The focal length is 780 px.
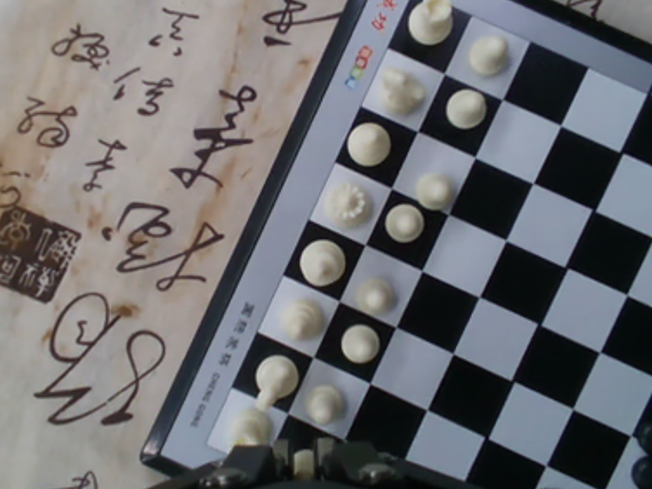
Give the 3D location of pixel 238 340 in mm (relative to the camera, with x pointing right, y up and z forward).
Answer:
(-32, -35, 281)

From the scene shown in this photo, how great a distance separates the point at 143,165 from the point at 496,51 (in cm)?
13.5

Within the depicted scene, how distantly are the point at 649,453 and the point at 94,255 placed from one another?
0.214 metres

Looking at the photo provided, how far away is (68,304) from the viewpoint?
11.60 inches

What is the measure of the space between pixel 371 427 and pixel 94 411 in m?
0.105

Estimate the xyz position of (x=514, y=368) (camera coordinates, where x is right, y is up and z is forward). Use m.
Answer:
(0.067, -0.044, 0.281)

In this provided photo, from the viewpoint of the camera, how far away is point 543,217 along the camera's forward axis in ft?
0.916

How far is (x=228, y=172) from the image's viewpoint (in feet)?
0.963

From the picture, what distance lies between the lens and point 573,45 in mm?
277

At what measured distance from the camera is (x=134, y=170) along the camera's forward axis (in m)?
0.294

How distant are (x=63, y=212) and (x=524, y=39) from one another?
18.0 cm

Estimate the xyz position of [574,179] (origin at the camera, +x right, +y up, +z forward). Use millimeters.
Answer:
(88, 23, 279)

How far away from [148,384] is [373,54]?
148 millimetres

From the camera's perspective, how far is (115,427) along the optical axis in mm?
295

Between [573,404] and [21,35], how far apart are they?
243 millimetres

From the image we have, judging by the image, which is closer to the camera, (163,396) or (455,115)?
(455,115)

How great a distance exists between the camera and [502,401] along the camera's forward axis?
281 mm

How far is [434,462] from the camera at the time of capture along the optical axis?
0.281 metres

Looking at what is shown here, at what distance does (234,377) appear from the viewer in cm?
28.2
